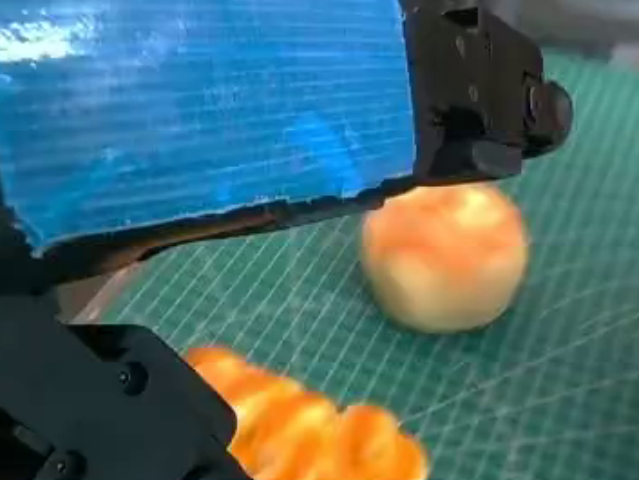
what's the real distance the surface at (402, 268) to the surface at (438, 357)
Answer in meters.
Approx. 0.045 metres
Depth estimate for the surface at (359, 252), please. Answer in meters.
Approx. 0.370 metres
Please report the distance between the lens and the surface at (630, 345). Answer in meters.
Approx. 0.312 metres
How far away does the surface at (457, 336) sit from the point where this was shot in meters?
Approx. 0.326 metres
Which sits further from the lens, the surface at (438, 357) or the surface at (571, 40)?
The surface at (571, 40)
